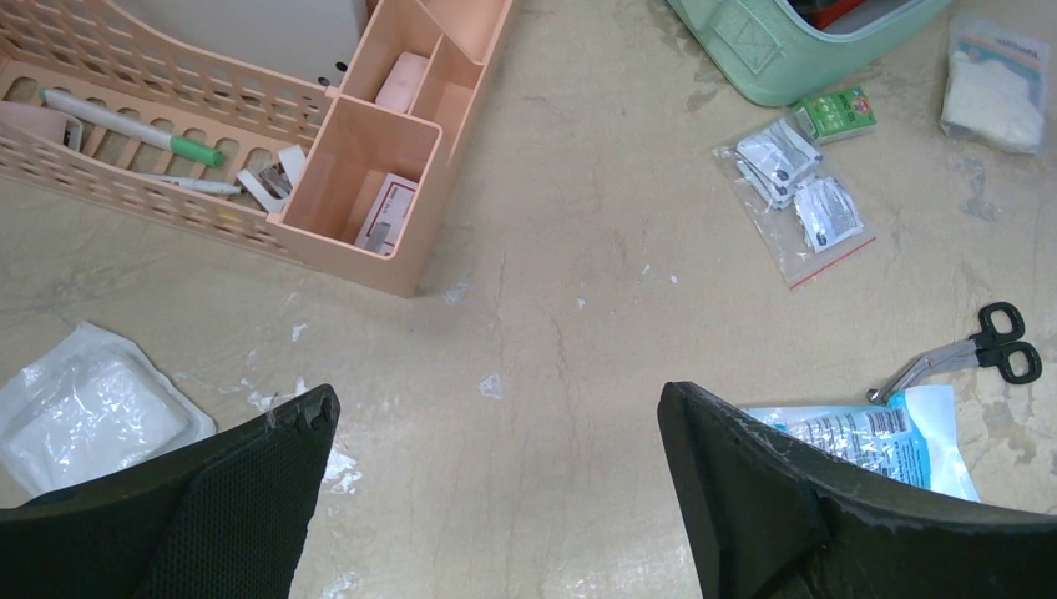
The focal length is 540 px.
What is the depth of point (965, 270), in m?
0.416
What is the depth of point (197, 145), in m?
0.359
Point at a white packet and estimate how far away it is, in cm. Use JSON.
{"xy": [896, 439], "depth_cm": 35.5}
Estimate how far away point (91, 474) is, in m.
0.307
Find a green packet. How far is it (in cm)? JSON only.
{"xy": [834, 117], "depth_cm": 41.1}
